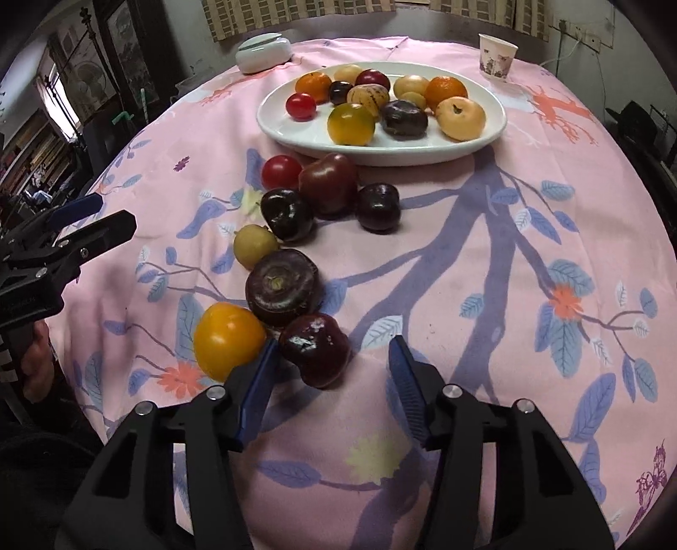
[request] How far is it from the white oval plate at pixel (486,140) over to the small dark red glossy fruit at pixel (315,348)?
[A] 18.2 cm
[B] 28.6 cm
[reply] A
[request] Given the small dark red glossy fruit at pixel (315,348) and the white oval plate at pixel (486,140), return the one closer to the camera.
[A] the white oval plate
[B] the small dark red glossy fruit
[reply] B
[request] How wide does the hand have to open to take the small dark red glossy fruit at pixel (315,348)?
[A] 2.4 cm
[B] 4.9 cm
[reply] A
